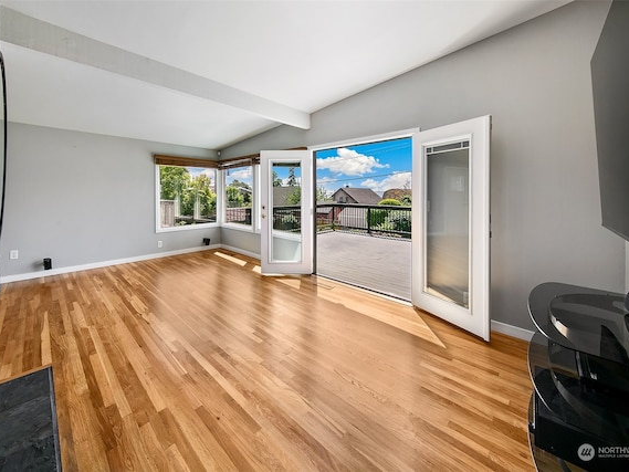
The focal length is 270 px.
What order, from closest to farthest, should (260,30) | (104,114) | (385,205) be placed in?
(260,30), (104,114), (385,205)

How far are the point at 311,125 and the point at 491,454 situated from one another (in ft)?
13.0

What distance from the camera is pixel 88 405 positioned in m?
1.54

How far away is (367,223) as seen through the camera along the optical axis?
305 inches

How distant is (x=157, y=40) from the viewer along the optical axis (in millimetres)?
2235

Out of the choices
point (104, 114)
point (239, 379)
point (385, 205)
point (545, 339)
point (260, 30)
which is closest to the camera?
point (545, 339)

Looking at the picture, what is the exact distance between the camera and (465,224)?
2576 millimetres

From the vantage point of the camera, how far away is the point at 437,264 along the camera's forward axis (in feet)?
9.31

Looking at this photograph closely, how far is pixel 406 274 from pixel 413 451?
3101mm

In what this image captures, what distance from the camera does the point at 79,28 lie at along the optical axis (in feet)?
6.76

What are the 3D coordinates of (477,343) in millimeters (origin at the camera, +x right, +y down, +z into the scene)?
(1316, 874, 2274)

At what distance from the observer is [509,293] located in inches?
94.5

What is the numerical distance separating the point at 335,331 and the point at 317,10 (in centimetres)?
253

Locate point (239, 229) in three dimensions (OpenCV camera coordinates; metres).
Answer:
(-1.59, -0.14, 5.70)

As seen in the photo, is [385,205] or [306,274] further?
[385,205]

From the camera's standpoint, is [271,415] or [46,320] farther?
[46,320]

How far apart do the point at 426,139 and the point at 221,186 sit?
467cm

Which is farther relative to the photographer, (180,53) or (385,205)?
(385,205)

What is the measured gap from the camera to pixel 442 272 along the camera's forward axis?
9.16ft

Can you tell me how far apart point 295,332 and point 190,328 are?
970 mm

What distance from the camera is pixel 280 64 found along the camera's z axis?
8.76 ft

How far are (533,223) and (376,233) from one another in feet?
17.5

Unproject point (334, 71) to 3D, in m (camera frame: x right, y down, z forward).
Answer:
(0.20, -1.70, 2.84)
